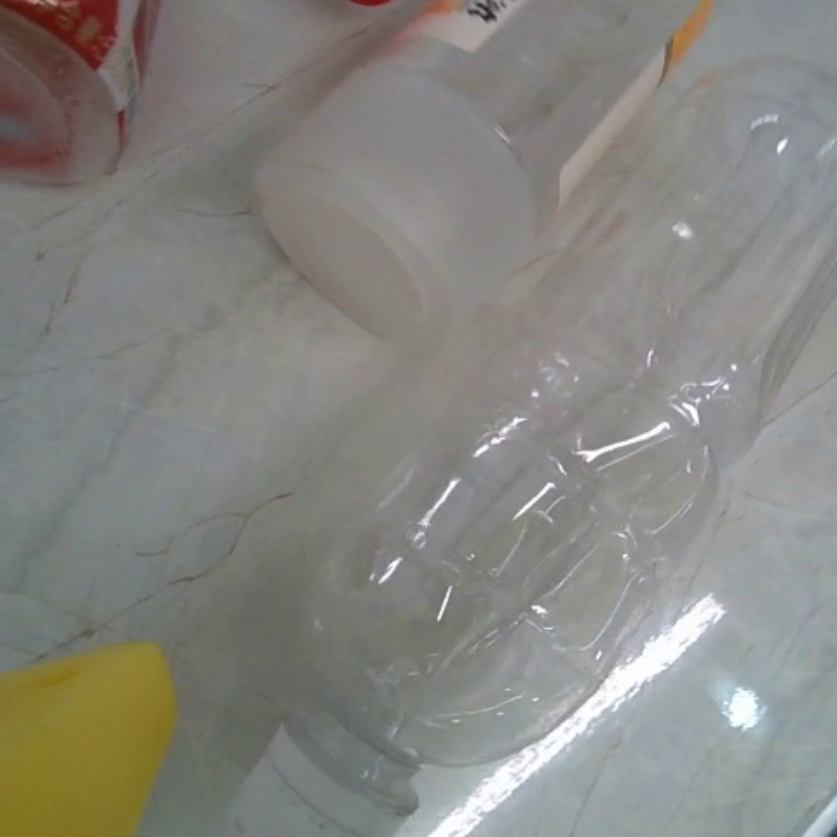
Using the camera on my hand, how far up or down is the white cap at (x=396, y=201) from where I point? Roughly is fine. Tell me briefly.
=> Roughly 5 centimeters up.
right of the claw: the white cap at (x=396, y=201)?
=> No
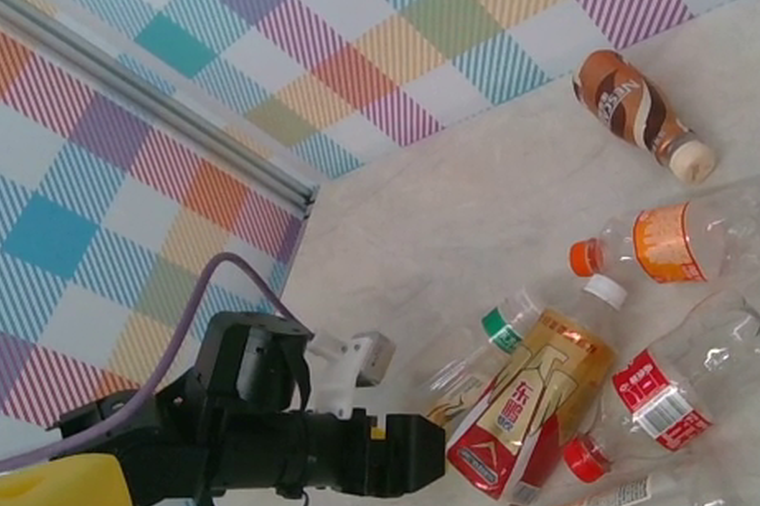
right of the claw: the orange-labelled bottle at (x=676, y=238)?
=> Yes
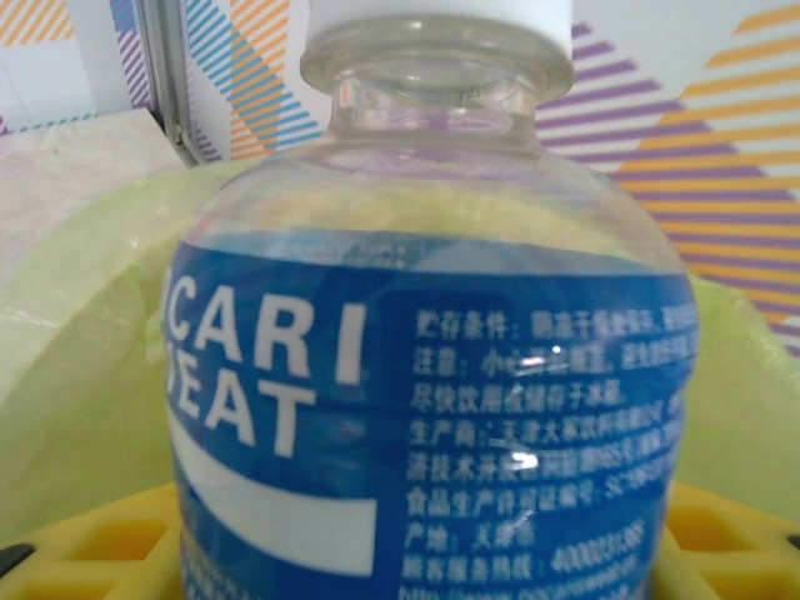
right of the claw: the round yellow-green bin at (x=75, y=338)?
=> No
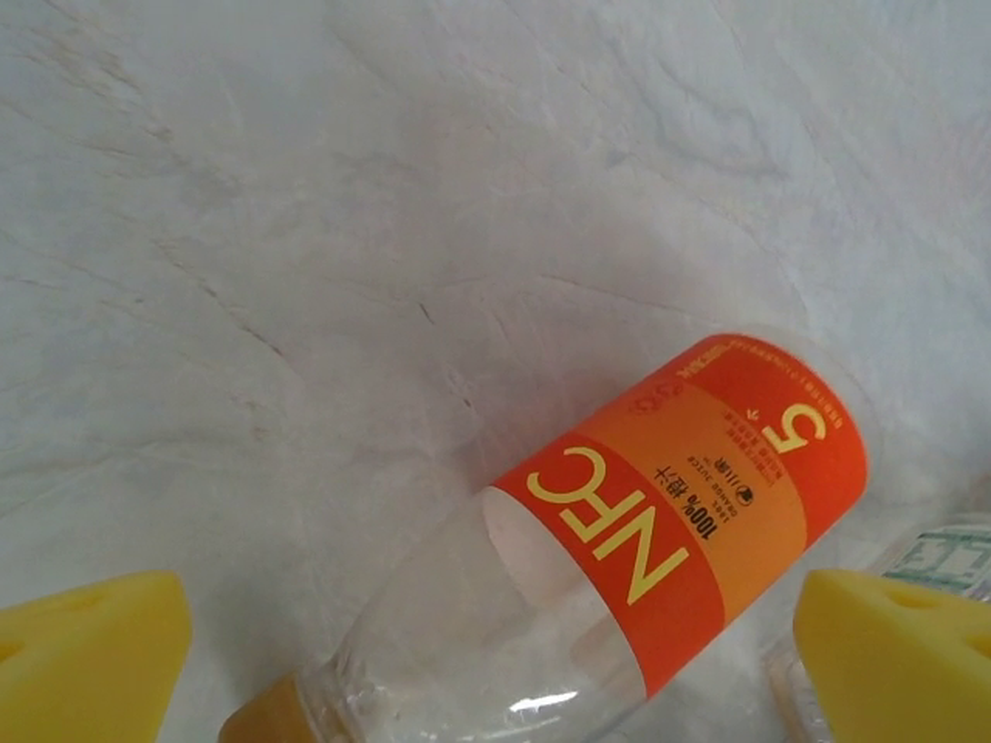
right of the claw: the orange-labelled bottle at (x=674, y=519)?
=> Yes
